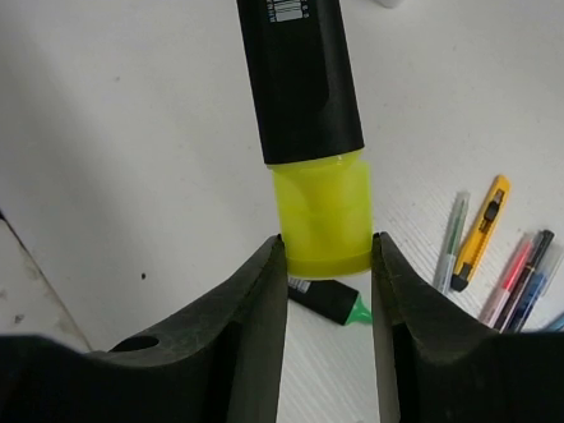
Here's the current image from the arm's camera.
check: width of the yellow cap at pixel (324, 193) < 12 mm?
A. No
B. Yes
A.
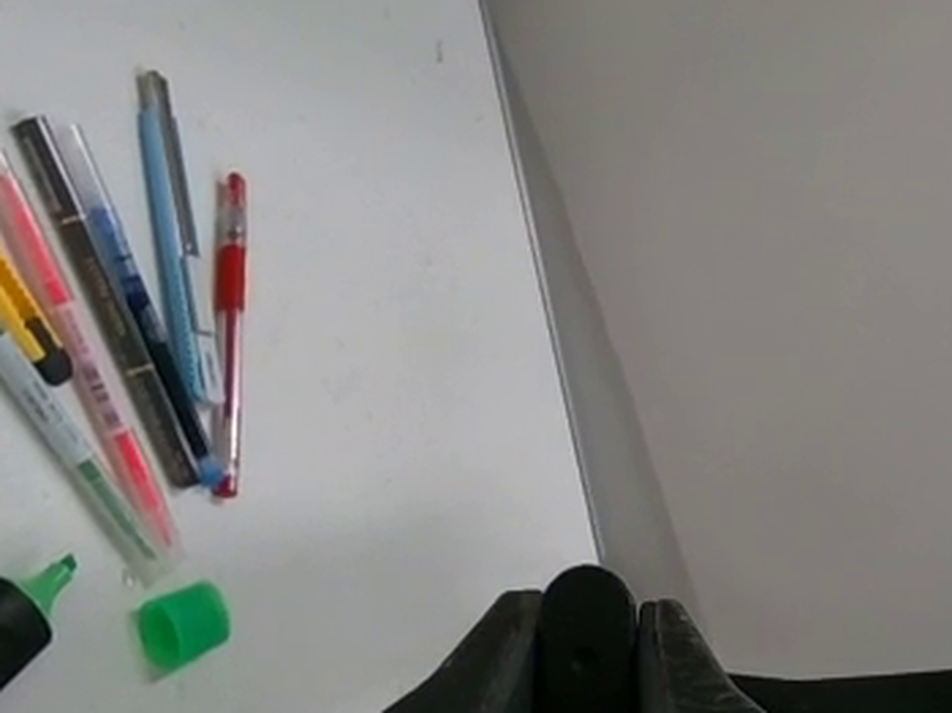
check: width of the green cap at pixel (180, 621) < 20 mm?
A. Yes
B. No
B.
